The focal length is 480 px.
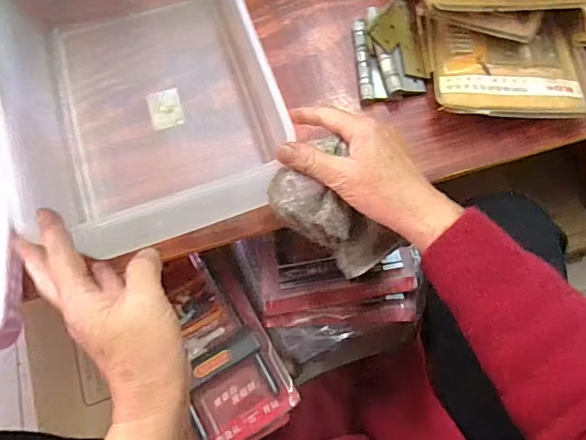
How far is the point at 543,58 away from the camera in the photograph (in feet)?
1.514

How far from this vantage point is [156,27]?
551 mm

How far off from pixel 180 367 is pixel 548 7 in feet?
1.564

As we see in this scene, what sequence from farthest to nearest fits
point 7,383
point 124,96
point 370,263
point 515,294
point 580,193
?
point 7,383
point 580,193
point 124,96
point 370,263
point 515,294

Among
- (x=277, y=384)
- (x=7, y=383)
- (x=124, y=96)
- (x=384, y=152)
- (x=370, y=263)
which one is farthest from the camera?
(x=7, y=383)

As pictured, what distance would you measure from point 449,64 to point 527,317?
0.280 metres

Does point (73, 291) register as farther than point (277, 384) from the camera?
No

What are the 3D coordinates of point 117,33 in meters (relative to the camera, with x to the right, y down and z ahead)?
(-0.194, -0.209, 0.555)

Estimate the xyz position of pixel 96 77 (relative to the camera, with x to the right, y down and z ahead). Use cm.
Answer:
(-20.5, -15.2, 53.0)

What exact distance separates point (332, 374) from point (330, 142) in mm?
443

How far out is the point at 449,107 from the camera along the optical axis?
0.445 metres

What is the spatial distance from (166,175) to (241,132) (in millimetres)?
84

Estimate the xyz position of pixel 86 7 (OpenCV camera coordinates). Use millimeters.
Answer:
(-226, -236, 551)

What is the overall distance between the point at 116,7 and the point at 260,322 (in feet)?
1.328

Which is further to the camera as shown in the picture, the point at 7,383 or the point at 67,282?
the point at 7,383

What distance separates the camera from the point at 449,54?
48.3 centimetres

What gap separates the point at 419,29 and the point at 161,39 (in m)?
0.286

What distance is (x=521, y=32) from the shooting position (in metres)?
0.445

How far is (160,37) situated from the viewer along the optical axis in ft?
1.790

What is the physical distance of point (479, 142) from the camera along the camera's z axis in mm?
471

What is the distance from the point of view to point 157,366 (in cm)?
31.1

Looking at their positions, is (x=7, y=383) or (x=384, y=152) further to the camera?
(x=7, y=383)

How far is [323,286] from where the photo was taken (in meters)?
0.577
